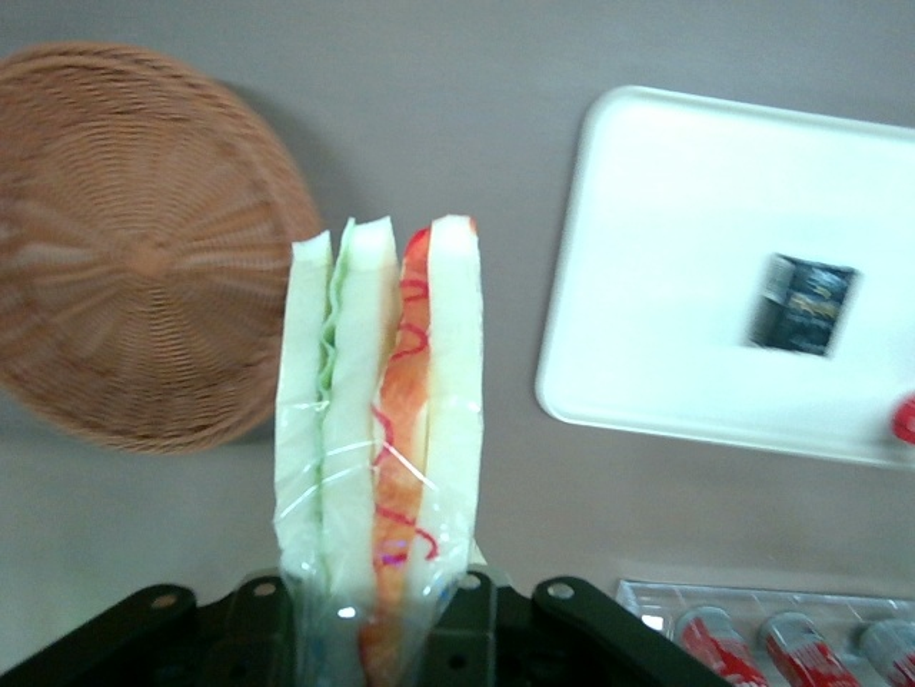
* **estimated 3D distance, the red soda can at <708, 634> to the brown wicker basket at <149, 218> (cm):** 59.0
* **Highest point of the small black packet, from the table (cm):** 3.0
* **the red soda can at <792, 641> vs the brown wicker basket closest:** brown wicker basket
